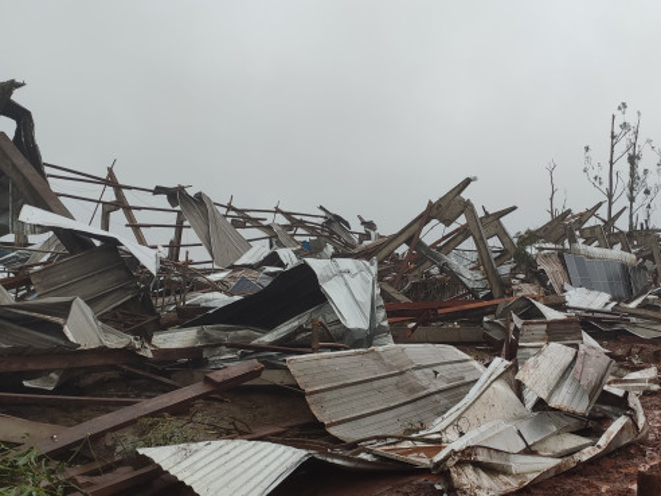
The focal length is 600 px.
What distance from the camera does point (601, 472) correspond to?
4210 millimetres

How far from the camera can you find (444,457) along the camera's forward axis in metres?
3.79

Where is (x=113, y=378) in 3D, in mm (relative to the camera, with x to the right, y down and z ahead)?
(-2175, 1317, 6197)

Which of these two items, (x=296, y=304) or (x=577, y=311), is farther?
(x=577, y=311)

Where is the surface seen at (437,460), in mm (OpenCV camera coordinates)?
(688, 1362, 3781)

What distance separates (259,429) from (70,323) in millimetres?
2071

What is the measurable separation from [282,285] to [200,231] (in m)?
3.47

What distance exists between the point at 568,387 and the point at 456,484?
2.17 m

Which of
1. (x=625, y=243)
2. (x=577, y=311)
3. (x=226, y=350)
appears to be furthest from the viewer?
(x=625, y=243)

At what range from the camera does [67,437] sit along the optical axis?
152 inches

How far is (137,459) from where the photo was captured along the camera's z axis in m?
3.70

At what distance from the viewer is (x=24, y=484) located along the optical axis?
3.22 meters

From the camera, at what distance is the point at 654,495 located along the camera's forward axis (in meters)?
2.87

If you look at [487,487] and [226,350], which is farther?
[226,350]

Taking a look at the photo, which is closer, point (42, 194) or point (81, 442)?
point (81, 442)

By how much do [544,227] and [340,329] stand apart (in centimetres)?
1082

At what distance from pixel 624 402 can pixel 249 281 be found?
6072mm

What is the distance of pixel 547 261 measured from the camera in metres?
14.7

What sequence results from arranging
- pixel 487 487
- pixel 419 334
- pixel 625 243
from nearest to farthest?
pixel 487 487 < pixel 419 334 < pixel 625 243

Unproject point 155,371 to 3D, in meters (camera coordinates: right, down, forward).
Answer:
(-1.82, 1.29, 6.39)

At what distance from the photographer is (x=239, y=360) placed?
6.49 metres

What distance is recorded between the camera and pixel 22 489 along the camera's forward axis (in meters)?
3.05

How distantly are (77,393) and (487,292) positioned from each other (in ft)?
25.7
